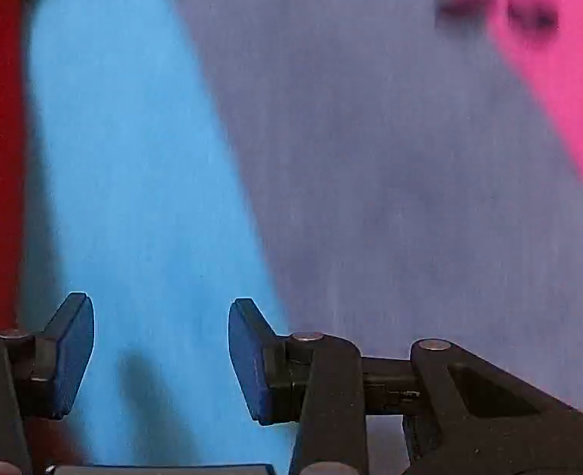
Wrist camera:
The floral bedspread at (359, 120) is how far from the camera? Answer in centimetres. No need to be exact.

Around 21 cm.

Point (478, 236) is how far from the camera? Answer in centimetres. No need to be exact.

Around 19 cm.

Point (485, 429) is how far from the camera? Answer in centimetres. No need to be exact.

Around 7 cm.

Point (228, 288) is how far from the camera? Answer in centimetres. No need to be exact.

Around 19 cm.

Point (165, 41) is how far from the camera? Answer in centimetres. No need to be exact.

Around 24 cm.

